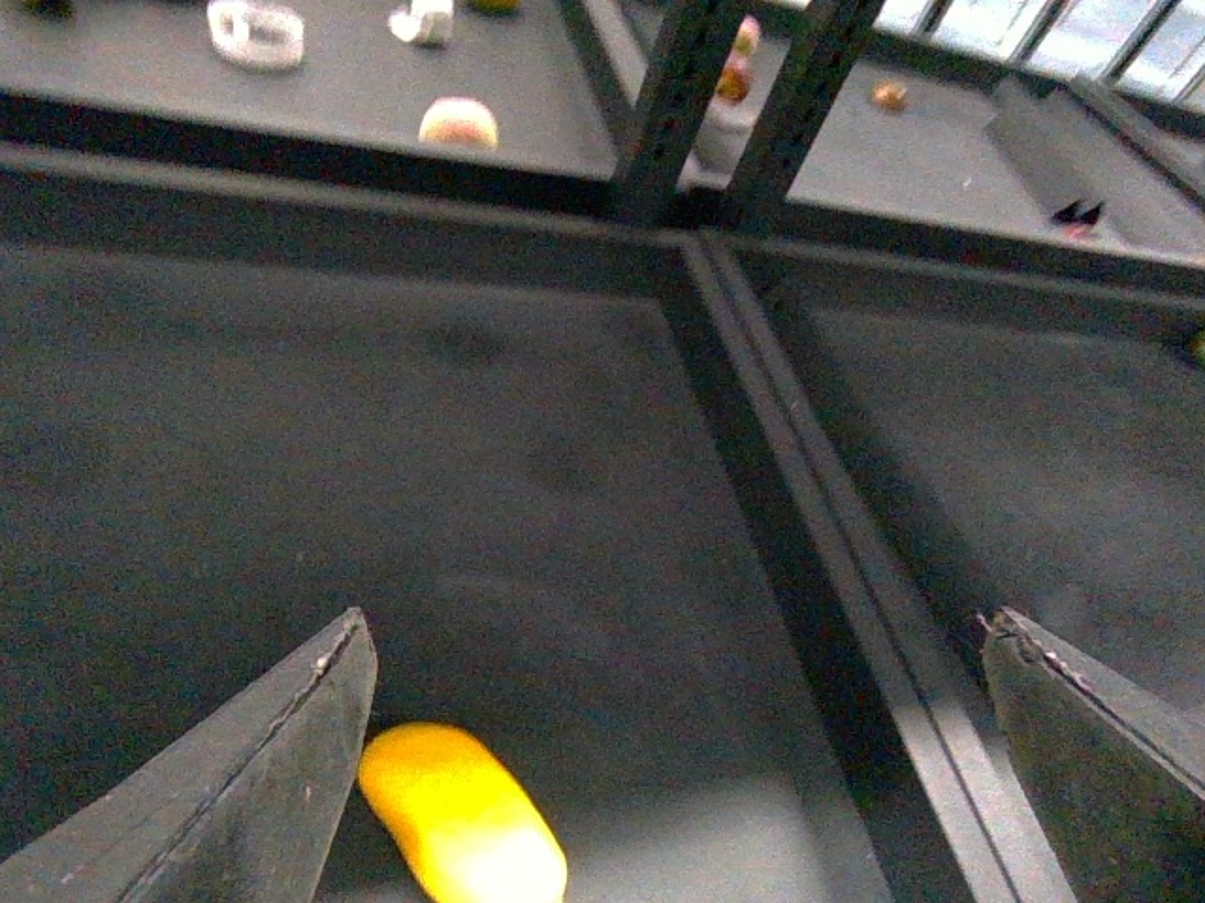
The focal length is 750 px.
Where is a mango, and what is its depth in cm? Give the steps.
Position in the image: (460, 813)
Edge pixels: (405, 860), (521, 787)
Size in pixels = sqrt((521 - 405)^2 + (860 - 787)^2) = 137 px
True size ≈ 6.2 cm
Distance = focal length * true size / size in pixels = 750 * 6.2 / 137 = 33.9 cm
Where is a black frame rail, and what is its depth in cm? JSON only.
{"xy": [789, 506], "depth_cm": 54.2}
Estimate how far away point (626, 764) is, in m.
0.443
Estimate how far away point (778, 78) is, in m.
0.685
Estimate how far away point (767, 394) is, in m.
0.602
